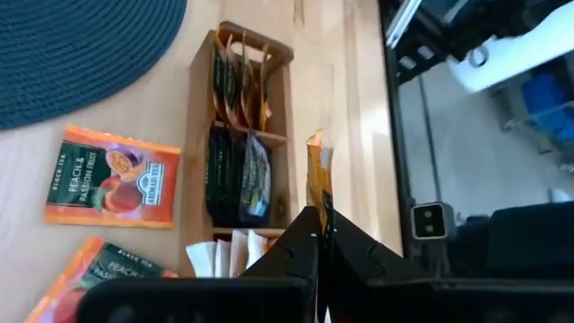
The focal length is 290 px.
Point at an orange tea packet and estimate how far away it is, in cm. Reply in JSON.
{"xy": [112, 185], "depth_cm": 20.2}
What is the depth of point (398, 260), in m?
0.06
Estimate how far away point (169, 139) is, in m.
0.24
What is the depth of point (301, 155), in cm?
31.7
